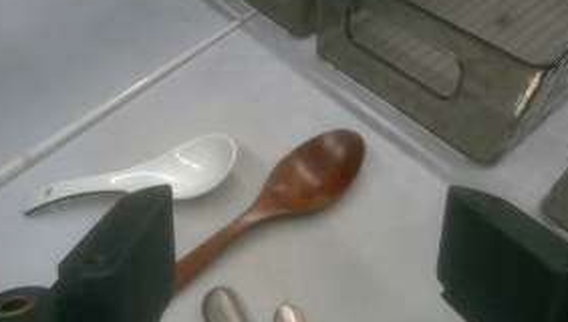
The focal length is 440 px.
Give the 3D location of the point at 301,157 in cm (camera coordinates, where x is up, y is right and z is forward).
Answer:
(0.1, 0.9, 24.9)

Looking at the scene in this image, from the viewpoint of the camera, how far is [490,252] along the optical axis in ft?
0.268

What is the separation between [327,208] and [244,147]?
6.9 cm

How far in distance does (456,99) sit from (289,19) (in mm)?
148

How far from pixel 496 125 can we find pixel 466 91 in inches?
0.95

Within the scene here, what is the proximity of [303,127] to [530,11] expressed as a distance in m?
0.208

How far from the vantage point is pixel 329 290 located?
220 millimetres

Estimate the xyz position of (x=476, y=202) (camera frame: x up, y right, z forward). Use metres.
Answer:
(-0.008, 0.039, 0.090)

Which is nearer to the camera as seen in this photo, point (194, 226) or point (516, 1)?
point (194, 226)

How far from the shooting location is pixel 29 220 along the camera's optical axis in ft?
0.835

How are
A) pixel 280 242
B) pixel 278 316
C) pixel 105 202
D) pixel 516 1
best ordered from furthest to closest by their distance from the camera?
pixel 516 1, pixel 105 202, pixel 280 242, pixel 278 316

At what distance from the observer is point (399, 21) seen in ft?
0.806

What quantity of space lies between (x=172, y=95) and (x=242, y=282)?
0.153 m

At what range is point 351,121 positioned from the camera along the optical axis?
29.0 cm

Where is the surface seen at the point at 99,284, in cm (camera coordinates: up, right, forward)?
(-1.9, -2.8, 6.4)

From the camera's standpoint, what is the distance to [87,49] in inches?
13.79

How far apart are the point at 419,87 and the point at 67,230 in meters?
0.223

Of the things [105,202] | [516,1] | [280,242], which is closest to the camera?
[280,242]

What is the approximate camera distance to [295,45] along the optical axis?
0.340 m

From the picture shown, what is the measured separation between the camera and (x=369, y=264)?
22.8cm

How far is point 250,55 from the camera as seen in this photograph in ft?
1.101

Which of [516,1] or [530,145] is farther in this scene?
[516,1]

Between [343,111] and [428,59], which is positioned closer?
[343,111]
